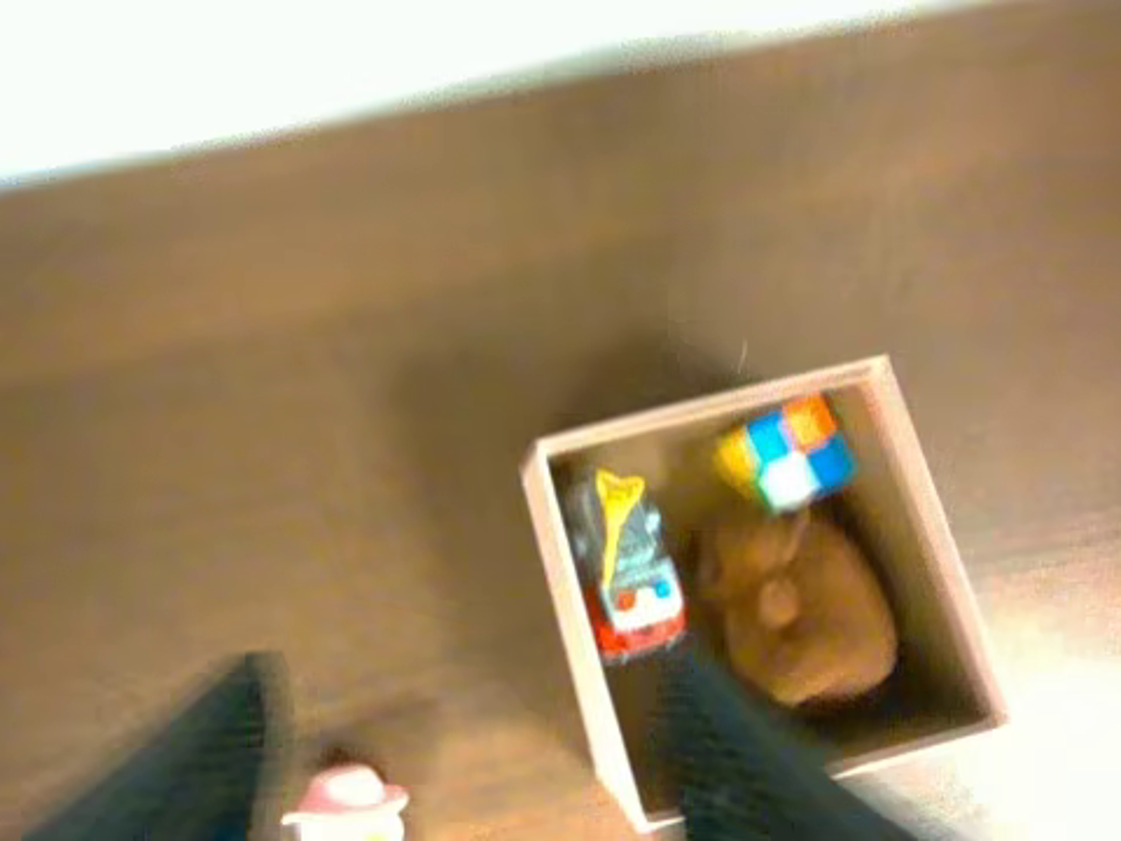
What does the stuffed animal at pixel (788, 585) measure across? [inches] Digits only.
3.4
